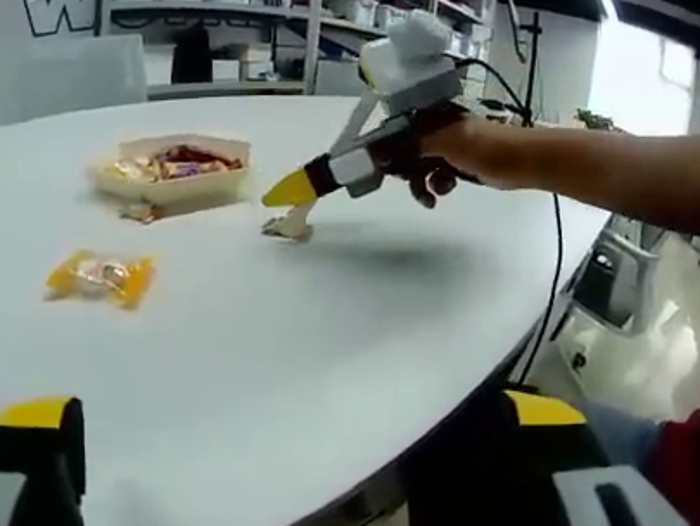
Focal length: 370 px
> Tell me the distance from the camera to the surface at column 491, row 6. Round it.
4.0 m
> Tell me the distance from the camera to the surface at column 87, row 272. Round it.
0.2 m
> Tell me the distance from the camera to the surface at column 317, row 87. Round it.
2.4 m
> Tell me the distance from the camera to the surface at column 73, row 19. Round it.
1.5 m
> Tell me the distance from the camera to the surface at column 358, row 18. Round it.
2.5 m
